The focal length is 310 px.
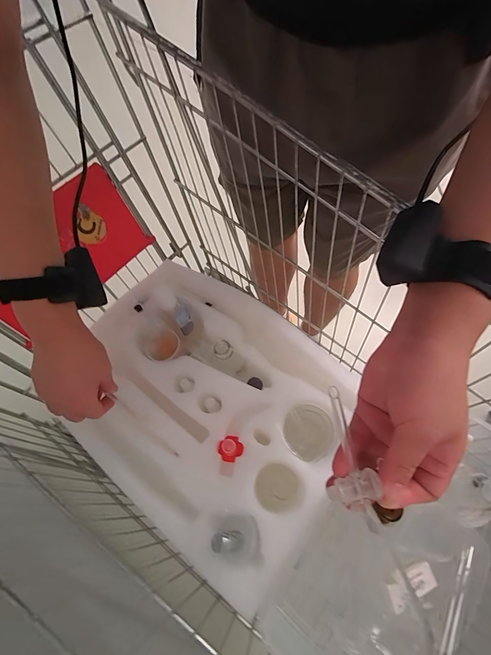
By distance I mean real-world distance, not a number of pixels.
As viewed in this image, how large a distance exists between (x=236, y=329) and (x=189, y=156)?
11.37 inches

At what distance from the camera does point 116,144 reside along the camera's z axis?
1.544ft

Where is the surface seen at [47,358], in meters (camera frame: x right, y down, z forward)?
(-0.220, 0.034, 0.341)

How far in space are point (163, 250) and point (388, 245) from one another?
0.468 meters

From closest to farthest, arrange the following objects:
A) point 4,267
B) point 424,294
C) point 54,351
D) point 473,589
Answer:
point 424,294 < point 4,267 < point 54,351 < point 473,589

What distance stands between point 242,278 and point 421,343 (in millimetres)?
470

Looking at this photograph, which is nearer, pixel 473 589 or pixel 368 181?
pixel 368 181

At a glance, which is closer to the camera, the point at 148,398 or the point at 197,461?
the point at 197,461

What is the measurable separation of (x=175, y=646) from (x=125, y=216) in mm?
758

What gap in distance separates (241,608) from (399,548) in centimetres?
26.2

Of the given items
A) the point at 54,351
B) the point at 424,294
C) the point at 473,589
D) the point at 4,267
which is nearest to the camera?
the point at 424,294

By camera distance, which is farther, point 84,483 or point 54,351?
point 84,483

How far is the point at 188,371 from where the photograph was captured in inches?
19.00

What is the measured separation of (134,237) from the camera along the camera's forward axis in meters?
0.548

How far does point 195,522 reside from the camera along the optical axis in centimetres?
38.0

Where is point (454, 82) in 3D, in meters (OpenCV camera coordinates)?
(0.237, -0.277, 0.348)

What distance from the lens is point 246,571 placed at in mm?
351

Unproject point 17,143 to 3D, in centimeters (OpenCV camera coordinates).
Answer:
(-20.5, -16.5, 27.7)

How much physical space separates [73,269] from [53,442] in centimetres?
33.8

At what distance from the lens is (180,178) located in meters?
0.559

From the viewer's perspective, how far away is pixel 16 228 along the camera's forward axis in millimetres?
291

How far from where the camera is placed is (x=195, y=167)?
506 mm

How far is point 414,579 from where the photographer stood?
420 millimetres
